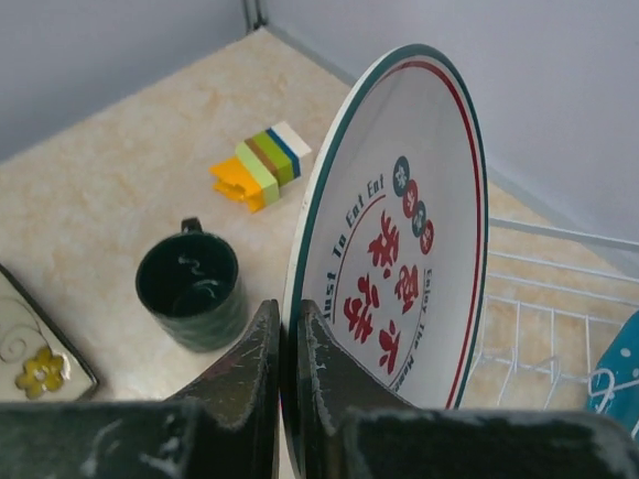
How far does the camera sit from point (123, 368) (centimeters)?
Close to 44.5 cm.

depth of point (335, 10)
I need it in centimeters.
It's 64.4 cm away.

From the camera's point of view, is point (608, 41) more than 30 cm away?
Yes

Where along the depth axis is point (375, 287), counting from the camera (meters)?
It's 0.187 m away.

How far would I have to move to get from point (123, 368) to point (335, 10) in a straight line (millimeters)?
Somewhere around 518 mm.

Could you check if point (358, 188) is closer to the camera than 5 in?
No

